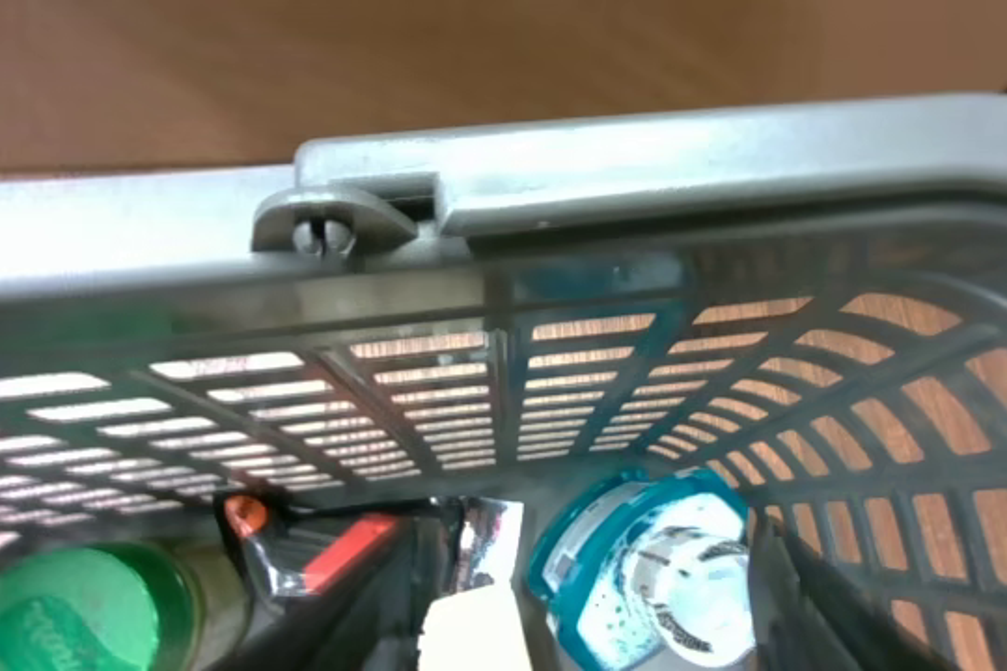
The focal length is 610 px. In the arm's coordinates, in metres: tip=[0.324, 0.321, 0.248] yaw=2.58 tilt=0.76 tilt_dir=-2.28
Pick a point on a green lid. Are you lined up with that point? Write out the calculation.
Green lid: at (77, 606)
Where the gripper would land if lowered straight down: (524, 527)
Error right in the picture ~ -0.156 m
Error up in the picture ~ -0.027 m
Picture right, in the arm's axes = (cos(yaw), sin(yaw)) = (cos(2.58), sin(2.58)) = (-0.846, 0.533)
Picture up, in the arm's axes = (-sin(yaw), cos(yaw)) = (-0.533, -0.846)
Move = error right * picture right + error up * picture up = -0.156 * (-0.846, 0.533) + (-0.027) * (-0.533, -0.846) = (0.146, -0.060) m
Target = tip + move = (0.324, 0.321) + (0.146, -0.060) = (0.470, 0.261) m
Length of the move = sqrt(0.146**2 + (-0.060)**2) = 0.158 m
Lined up (within 0.02 m)? 0.158 >= 0.02, so no
